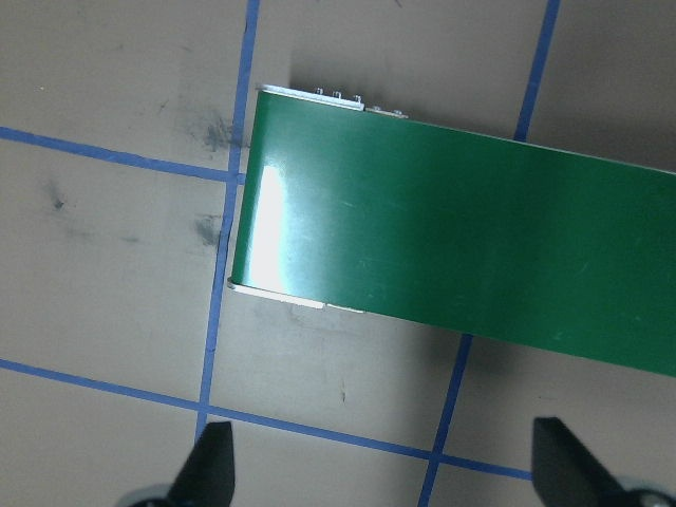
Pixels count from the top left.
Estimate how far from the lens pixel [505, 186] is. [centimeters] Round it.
~36 centimeters
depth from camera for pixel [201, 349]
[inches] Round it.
~19 inches
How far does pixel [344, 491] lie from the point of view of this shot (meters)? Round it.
~0.51 meters
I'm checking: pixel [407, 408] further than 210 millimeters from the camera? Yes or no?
yes
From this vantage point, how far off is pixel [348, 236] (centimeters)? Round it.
~37 centimeters
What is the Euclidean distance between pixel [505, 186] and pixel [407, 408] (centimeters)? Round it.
~24 centimeters
